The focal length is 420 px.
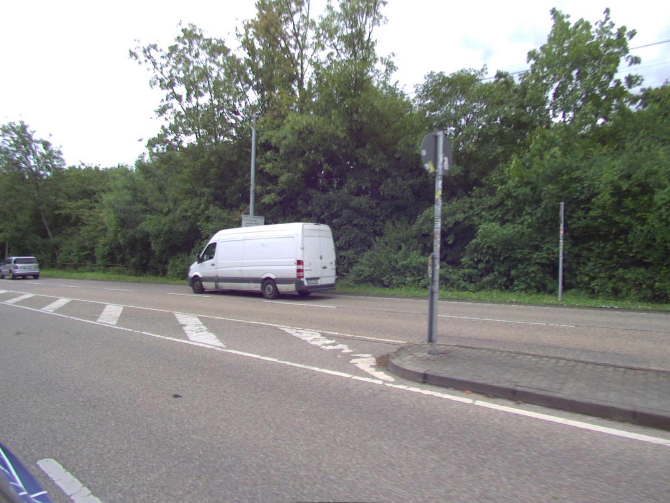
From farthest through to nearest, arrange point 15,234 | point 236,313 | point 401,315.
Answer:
point 15,234
point 236,313
point 401,315

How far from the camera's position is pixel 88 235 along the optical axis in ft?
115

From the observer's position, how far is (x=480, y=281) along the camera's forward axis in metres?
14.8

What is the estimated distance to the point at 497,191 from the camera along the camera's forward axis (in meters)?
14.4

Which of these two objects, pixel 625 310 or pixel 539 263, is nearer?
pixel 625 310

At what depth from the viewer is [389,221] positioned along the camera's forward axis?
1855cm

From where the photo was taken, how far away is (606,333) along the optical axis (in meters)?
7.30

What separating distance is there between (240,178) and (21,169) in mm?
27037

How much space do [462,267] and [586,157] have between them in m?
5.47

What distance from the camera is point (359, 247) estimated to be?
13.8 metres

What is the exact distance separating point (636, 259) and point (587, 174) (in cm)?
268

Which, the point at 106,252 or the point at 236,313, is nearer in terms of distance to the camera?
the point at 236,313

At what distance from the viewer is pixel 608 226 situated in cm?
1192

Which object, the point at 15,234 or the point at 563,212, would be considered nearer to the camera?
the point at 563,212

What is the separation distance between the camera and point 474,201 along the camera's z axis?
51.2 feet

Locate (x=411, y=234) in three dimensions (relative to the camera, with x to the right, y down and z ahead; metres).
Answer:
(3.01, -0.65, 16.53)

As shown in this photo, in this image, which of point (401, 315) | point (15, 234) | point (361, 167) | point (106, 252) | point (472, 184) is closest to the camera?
point (401, 315)

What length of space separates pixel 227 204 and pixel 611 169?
21014 millimetres

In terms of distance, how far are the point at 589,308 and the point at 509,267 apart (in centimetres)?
357

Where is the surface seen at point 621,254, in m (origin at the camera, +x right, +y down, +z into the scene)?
(8.35, 0.09, 12.16)

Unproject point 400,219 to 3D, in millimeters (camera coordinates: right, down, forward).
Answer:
(2969, -1427, 18831)

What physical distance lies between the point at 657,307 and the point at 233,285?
42.2ft

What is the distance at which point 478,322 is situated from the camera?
28.7 ft
